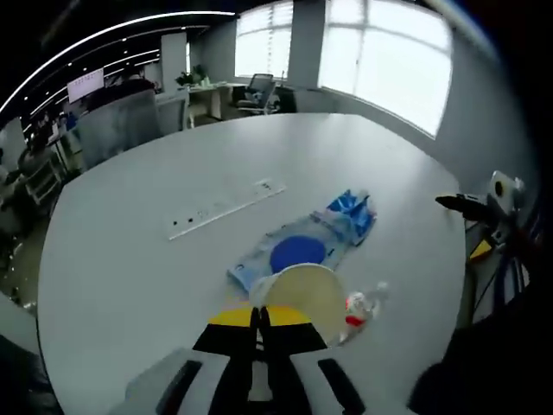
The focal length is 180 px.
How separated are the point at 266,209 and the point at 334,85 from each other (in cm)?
231.8

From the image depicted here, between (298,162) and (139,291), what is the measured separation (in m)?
0.517

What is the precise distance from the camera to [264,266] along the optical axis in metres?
0.289

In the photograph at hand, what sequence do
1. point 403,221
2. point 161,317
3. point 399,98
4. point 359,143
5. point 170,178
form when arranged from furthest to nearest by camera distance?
1. point 399,98
2. point 359,143
3. point 170,178
4. point 403,221
5. point 161,317

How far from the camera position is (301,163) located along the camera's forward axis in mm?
517

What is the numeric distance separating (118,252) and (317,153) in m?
0.634

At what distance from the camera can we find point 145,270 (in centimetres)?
27.8

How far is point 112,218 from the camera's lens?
14.00 inches

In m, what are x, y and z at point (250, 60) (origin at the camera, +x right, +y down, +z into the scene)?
(-0.371, -3.031, 2.548)

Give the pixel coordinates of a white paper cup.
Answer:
[301, 296]

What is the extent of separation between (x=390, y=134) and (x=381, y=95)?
1.068 metres

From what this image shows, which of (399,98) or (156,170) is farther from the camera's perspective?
(399,98)

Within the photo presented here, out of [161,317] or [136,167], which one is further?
[136,167]

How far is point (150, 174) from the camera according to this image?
477mm

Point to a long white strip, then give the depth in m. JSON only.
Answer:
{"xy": [226, 207], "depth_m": 0.383}

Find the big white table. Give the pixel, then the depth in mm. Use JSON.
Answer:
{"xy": [129, 259], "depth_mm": 287}

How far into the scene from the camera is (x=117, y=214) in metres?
0.364

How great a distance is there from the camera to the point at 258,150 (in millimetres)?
560

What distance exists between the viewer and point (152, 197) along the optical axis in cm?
40.5

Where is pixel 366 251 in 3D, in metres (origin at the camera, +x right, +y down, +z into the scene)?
(0.194, 0.065, 0.326)
